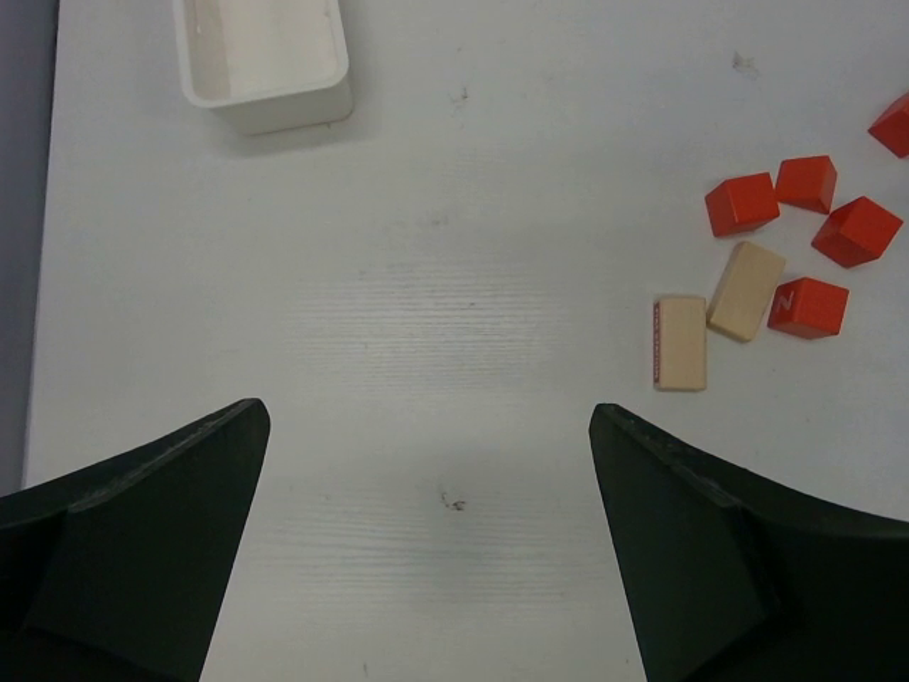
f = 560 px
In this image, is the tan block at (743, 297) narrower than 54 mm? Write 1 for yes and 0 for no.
1

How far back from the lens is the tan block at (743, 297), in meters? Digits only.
0.353

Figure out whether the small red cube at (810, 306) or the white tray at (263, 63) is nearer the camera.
small red cube

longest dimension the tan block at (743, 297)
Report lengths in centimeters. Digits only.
6.0

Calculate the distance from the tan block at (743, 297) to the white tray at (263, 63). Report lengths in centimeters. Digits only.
36.4

